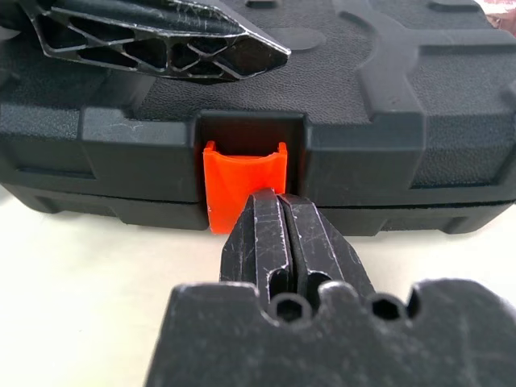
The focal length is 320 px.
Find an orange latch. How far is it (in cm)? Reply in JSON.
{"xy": [231, 176], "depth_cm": 10.1}
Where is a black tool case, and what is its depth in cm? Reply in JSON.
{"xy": [389, 104], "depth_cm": 10.6}
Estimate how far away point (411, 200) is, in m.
0.114
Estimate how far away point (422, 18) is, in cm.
14.7
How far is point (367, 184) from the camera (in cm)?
10.8
